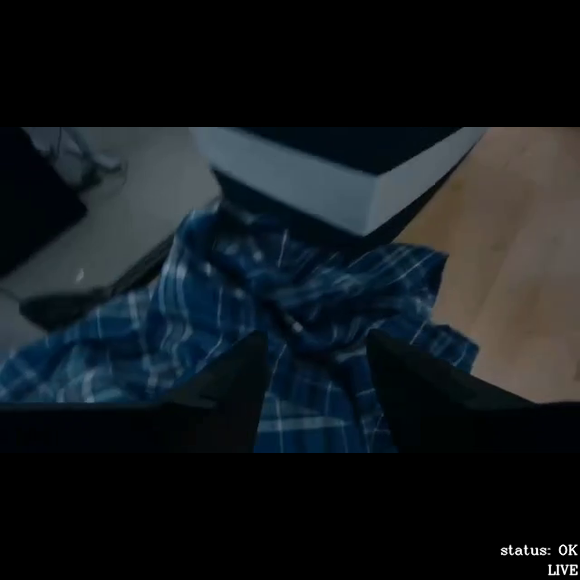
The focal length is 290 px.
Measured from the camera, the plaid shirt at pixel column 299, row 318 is 7.6 inches away.
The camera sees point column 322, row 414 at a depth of 7.5 inches.
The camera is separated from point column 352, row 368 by 7.8 inches.
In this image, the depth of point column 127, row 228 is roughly 64.9 inches.
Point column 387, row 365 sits 3.5 inches from the camera.
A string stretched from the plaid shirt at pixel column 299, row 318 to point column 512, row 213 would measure 14.1 inches.
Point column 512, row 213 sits 14.9 inches from the camera.
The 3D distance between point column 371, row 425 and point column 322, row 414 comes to 1.3 inches.
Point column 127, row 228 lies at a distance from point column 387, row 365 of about 73.7 inches.
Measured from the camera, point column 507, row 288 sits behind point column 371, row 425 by 4.8 inches.
